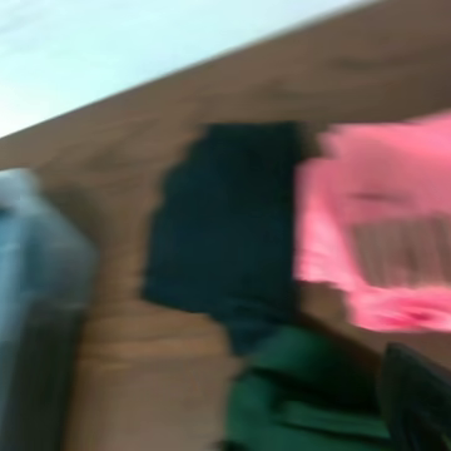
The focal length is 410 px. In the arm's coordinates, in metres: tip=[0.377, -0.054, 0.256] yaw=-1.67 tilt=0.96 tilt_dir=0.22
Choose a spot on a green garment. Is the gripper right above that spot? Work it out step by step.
Green garment: pixel (301, 402)
Spot straight below the gripper: (311, 410)
Offset right in the picture ≈ -0.007 m
Offset up in the picture ≈ 0.005 m
Picture right, in the arm's axes = (cos(yaw), sin(yaw)) = (cos(-1.67), sin(-1.67)) = (-0.099, -0.995)
Picture up, in the arm's axes = (-sin(yaw), cos(yaw)) = (0.995, -0.099)
Move = offset right * picture right + offset up * picture up = -0.007 * (-0.099, -0.995) + 0.005 * (0.995, -0.099) = (0.006, 0.006) m
New position = tip + move = (0.377, -0.054) + (0.006, 0.006) = (0.383, -0.048) m
Distance to move = sqrt(0.006^2 + 0.006^2) = 0.008 m
Lined up (within 0.02 m)? 0.008 < 0.02, so yes
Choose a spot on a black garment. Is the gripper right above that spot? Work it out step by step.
Black garment: pixel (218, 274)
Spot straight below the gripper: (311, 410)
Offset right in the picture ≈ -0.067 m
Offset up in the picture ≈ 0.112 m
Picture right, in the arm's axes = (cos(yaw), sin(yaw)) = (cos(-1.67), sin(-1.67)) = (-0.099, -0.995)
Picture up, in the arm's axes = (-sin(yaw), cos(yaw)) = (0.995, -0.099)
Move = offset right * picture right + offset up * picture up = -0.067 * (-0.099, -0.995) + 0.112 * (0.995, -0.099) = (0.118, 0.056) m
New position = tip + move = (0.377, -0.054) + (0.118, 0.056) = (0.495, 0.002) m
Distance to move = sqrt(0.118^2 + 0.056^2) = 0.131 m
Lined up (within 0.02 m)? 0.131 >= 0.02, so no
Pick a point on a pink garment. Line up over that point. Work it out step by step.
Pink garment: pixel (424, 162)
Spot straight below the gripper: (311, 410)
Offset right in the picture ≈ 0.110 m
Offset up in the picture ≈ 0.176 m
Picture right, in the arm's axes = (cos(yaw), sin(yaw)) = (cos(-1.67), sin(-1.67)) = (-0.099, -0.995)
Picture up, in the arm's axes = (-sin(yaw), cos(yaw)) = (0.995, -0.099)
Move = offset right * picture right + offset up * picture up = 0.110 * (-0.099, -0.995) + 0.176 * (0.995, -0.099) = (0.164, -0.127) m
New position = tip + move = (0.377, -0.054) + (0.164, -0.127) = (0.541, -0.181) m
Distance to move = sqrt(0.164^2 + (-0.127)^2) = 0.207 m
Lined up to begin with (within 0.02 m)? 0.207 >= 0.02, so no
